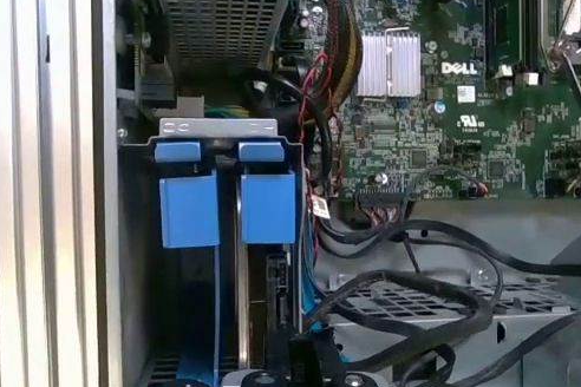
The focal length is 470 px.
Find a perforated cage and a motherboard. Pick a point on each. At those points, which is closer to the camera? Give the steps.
Perforated cage: pixel (226, 18), depth ≈ 20.7 cm
Motherboard: pixel (493, 83), depth ≈ 33.1 cm
Comparison: 20.7 < 33.1
Closer to the camera: perforated cage
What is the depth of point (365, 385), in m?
0.106
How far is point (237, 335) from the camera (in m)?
0.200
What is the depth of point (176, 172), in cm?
17.8
